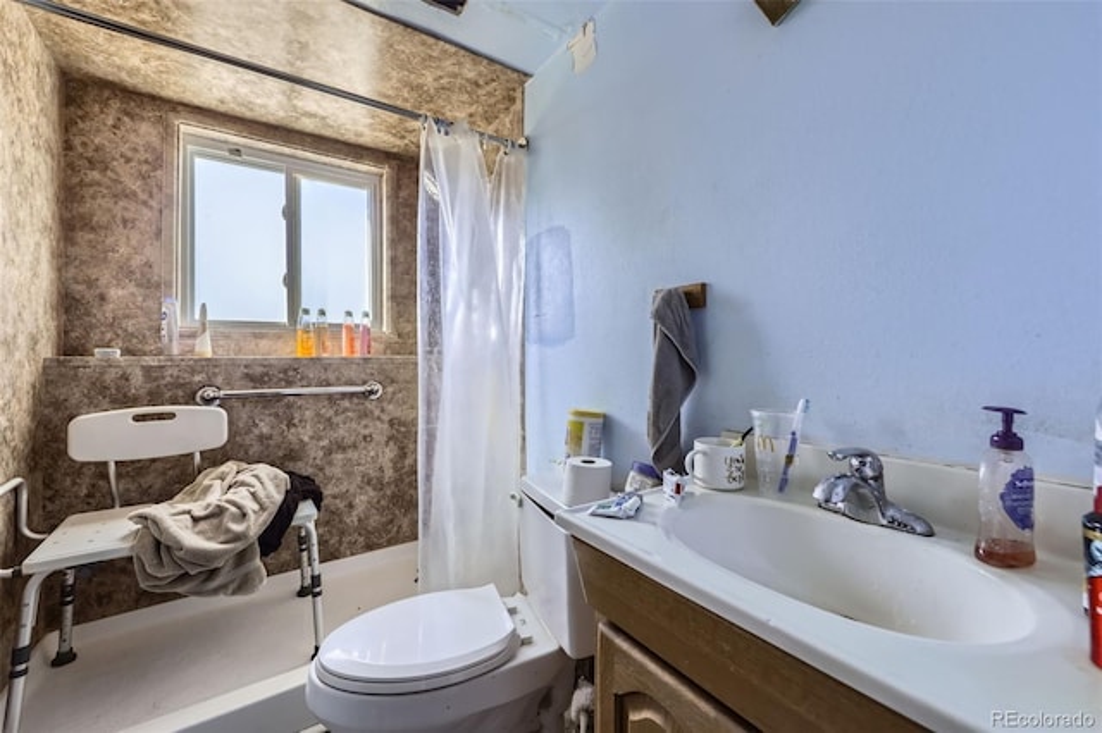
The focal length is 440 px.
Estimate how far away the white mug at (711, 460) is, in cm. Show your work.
Edges: (685, 464), (745, 464)
Physical size across the line of sight ≈ 11.4 cm
Apparent size = 745 − 685 = 60 px
Depth = focal length × physical size ÷ apparent size = 440 × 11.4 ÷ 60 = 83.6 cm
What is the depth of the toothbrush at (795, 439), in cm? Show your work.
Edges: (803, 397), (779, 493)
Physical size across the line of sight ≈ 17.9 cm
Apparent size = √((803 − 779)² + (493 − 397)²) = 99 px
Depth = focal length × physical size ÷ apparent size = 440 × 17.9 ÷ 99 = 79.6 cm
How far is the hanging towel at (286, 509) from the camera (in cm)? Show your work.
Edges: (301, 473), (265, 558)
Physical size across the line of sight ≈ 30.5 cm
Apparent size = √((301 − 265)² + (558 − 473)²) = 92 px
Depth = focal length × physical size ÷ apparent size = 440 × 30.5 ÷ 92 = 145.9 cm
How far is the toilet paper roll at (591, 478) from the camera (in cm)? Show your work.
Edges: (583, 456), (583, 505)
Physical size across the line of sight ≈ 11.3 cm
Apparent size = 505 − 456 = 49 px
Depth = focal length × physical size ÷ apparent size = 440 × 11.3 ÷ 49 = 101.5 cm
